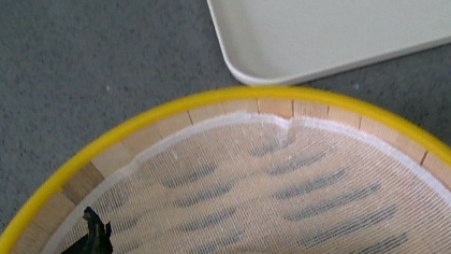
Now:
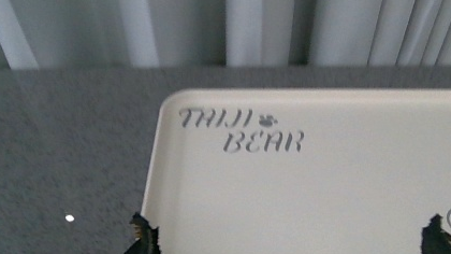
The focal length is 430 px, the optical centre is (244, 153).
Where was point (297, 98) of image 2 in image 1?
out of view
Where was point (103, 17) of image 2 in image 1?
out of view
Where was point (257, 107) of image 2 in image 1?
out of view
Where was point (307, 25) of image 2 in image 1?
out of view
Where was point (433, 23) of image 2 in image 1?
out of view
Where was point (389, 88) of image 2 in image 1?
out of view
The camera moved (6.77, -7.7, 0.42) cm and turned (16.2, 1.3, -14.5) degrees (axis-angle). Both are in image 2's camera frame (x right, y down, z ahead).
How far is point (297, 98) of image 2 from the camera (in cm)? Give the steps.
In image 1: out of view, so can't triangulate
Depth by eye ≈ 53.7 cm
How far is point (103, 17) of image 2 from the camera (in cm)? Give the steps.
In image 1: out of view, so can't triangulate
Depth by eye ≈ 50.9 cm
